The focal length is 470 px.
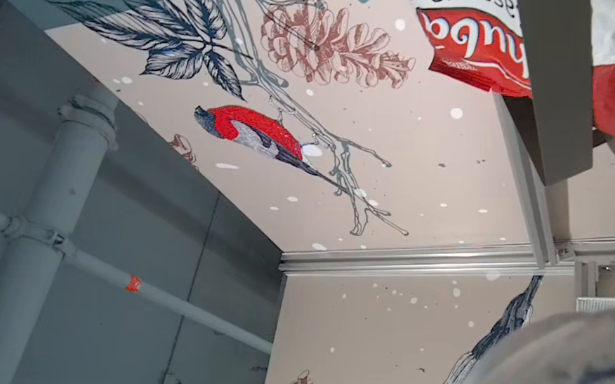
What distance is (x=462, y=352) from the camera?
29.20 inches

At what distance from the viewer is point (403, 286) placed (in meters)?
0.856

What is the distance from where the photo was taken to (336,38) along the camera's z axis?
529mm

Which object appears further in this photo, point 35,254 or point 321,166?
point 35,254

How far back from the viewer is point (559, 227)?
2.230ft

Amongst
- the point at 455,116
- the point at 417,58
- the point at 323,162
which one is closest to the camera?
the point at 417,58

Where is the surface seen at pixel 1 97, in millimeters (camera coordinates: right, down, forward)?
(-1411, -396, 2596)

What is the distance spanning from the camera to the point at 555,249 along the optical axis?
0.696m

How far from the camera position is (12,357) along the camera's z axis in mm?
1664

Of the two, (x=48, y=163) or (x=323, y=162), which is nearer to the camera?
(x=323, y=162)

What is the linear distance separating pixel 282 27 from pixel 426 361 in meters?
0.539

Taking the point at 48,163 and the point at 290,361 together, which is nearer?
the point at 290,361

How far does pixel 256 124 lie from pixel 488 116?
31.4cm

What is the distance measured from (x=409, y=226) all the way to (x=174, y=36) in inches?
17.15

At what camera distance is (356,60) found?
544 millimetres

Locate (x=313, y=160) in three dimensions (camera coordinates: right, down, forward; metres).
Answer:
(0.014, -0.041, 0.719)

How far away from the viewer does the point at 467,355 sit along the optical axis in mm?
735

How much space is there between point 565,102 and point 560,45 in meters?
0.044

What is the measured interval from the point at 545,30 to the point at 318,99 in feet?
1.273

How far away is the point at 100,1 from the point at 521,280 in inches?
26.93

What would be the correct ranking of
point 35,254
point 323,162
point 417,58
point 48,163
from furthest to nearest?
1. point 48,163
2. point 35,254
3. point 323,162
4. point 417,58

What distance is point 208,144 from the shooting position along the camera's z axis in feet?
2.503

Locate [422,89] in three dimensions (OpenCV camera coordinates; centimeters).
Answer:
(13.7, -10.9, 55.0)
